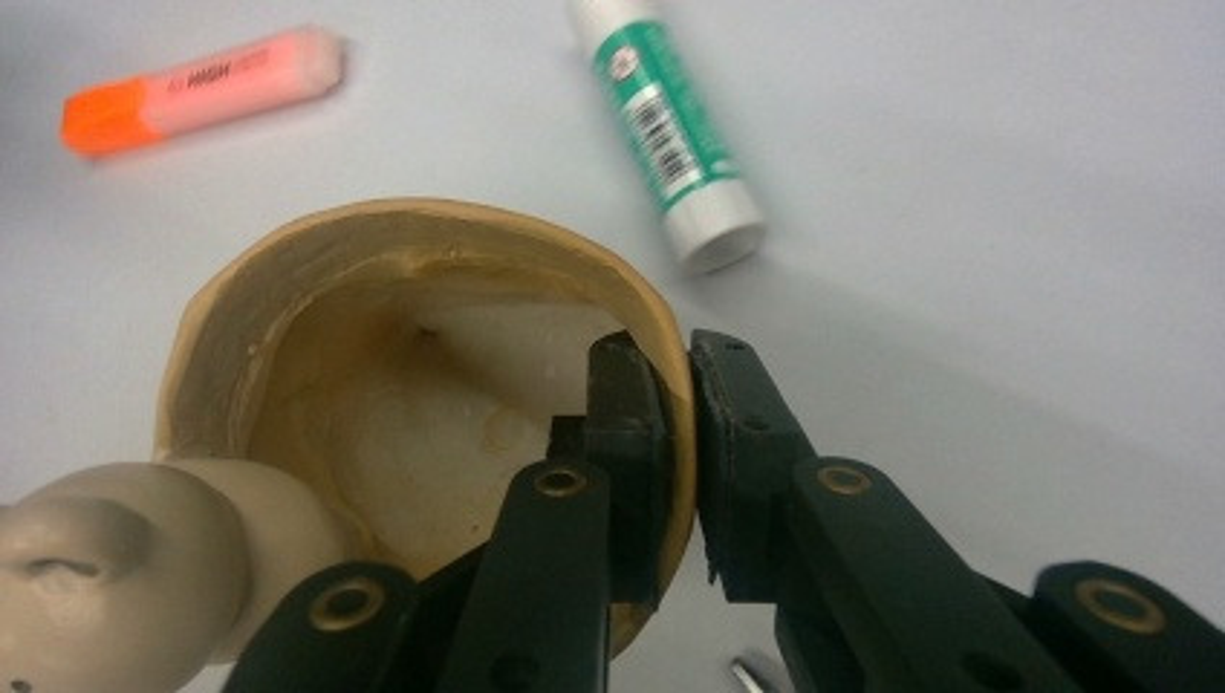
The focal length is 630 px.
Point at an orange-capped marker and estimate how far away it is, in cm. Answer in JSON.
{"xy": [278, 70], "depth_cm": 22.6}
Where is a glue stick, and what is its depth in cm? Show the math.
Pixel: (712, 215)
Endpoints: (631, 140), (704, 107)
Size in pixels = √((704 - 631)² + (140 - 107)²) = 80 px
Real size ≈ 2.1 cm
Distance from the camera = focal length · real size / size in pixels = 630 · 2.1 / 80 = 16.5 cm
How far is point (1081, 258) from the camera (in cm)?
15.5
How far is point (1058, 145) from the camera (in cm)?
16.2
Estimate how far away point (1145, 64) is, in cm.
16.1
